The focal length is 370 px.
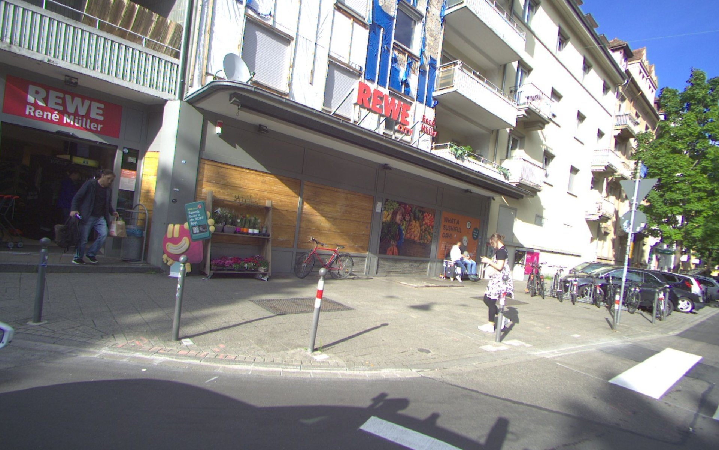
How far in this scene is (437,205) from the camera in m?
13.7

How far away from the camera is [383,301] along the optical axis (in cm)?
792

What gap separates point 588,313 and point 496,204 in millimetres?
7165

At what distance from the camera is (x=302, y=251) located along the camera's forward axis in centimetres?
992

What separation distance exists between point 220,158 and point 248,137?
861 mm

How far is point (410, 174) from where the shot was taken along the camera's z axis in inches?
494

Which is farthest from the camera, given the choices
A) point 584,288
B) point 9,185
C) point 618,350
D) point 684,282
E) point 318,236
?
point 684,282

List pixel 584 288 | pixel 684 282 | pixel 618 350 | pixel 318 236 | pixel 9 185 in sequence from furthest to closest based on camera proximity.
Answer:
pixel 684 282
pixel 584 288
pixel 9 185
pixel 318 236
pixel 618 350

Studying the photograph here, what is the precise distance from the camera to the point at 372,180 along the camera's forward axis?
1140 centimetres

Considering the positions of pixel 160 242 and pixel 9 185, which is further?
pixel 9 185

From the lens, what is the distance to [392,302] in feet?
26.0

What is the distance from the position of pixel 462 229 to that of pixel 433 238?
1794 millimetres

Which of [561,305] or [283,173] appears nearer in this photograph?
[283,173]

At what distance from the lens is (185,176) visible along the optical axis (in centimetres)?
778

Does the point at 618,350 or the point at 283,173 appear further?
the point at 283,173

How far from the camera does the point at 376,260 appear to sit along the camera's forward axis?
1176cm

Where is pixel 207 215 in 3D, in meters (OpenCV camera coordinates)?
(-3.21, -0.40, 7.71)

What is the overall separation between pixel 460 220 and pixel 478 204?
4.57ft

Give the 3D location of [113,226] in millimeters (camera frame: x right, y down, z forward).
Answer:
(-4774, -160, 7115)

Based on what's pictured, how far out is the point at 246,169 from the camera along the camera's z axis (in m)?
8.74

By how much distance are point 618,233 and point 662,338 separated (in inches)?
1031

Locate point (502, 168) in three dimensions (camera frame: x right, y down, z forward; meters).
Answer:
(5.73, -2.57, 14.96)

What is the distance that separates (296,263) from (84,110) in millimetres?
5533
